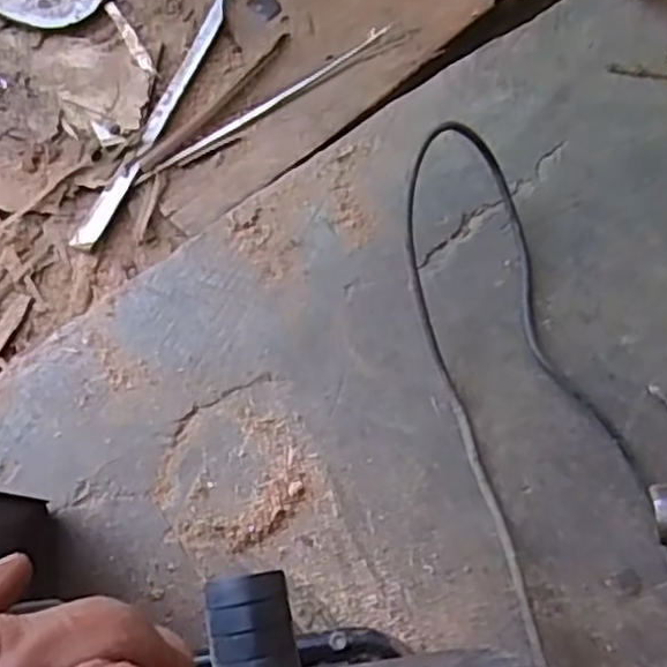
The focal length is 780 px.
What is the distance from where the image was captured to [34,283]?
0.68 metres

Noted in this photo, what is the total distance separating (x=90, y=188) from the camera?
70.5 cm

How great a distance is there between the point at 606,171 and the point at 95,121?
17.80 inches

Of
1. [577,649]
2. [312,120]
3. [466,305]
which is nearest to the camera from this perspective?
[577,649]

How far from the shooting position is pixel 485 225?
55.6 cm

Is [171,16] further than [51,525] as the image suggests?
Yes

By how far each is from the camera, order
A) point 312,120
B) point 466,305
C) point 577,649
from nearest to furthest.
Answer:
point 577,649, point 466,305, point 312,120

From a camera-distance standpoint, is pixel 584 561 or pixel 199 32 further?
pixel 199 32

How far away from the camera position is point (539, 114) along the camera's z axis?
580 millimetres

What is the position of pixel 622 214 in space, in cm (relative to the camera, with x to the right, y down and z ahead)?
(20.4, -8.4, 55.3)

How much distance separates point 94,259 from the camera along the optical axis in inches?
27.08

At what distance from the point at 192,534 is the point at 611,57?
1.519 feet

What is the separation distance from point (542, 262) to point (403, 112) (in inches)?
6.10

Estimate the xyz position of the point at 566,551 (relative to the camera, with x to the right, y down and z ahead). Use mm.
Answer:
(150, 140, 501)

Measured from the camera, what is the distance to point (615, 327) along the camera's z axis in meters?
0.54

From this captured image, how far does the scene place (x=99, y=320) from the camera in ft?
1.79

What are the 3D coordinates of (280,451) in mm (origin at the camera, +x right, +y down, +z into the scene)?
(-35, 79, 515)

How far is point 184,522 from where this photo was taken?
50.5 centimetres

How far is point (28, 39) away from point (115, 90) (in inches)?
4.48

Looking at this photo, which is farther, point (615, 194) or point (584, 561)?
point (615, 194)

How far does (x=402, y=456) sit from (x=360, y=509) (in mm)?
44

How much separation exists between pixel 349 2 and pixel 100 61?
24.5 cm

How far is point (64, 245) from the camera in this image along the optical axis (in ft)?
2.27
